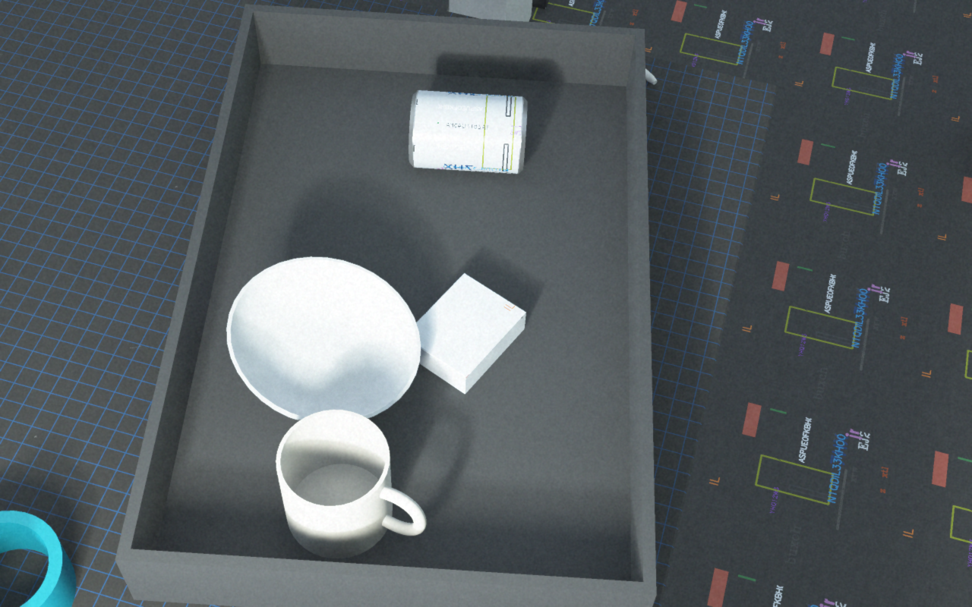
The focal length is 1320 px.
The overall length of the can works out to 109 mm.
In reality, the can is 73 mm wide.
For the box at (x=467, y=332), the width is 92 mm.
The actual distance between the can at (x=468, y=131) and the box at (x=467, y=332) is close to 206 mm.
